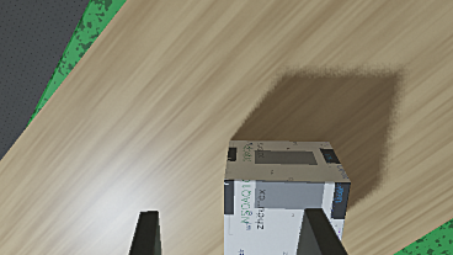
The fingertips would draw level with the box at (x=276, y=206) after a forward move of 8.3 cm.
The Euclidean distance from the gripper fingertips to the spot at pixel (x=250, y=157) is 13.1 cm.
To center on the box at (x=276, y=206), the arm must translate right.
